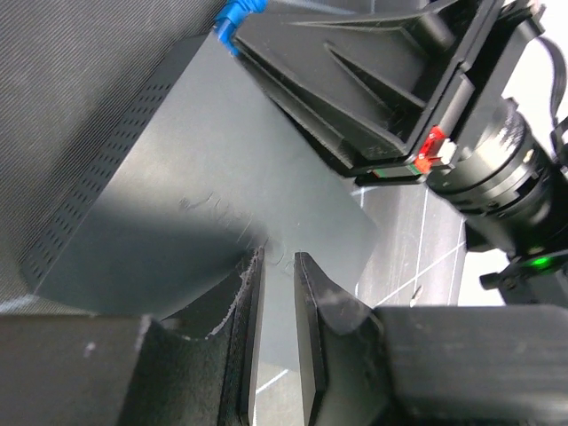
- distance camera the spot at column 287, row 46
- Approx. 13.1 cm
- How far is the spot at column 181, row 202 from me, looking through this camera?
- Approx. 12.0 cm
- Of the spot at column 108, row 74 and the spot at column 187, row 322, which sits deeper in the scene?
- The spot at column 108, row 74
- What's the distance from my viewpoint to the spot at column 135, row 182?
- Approx. 10.7 cm
- distance camera the spot at column 58, row 71
- Approx. 10.9 cm
- Let me know the depth of the spot at column 476, row 258.
- Approx. 45.9 cm
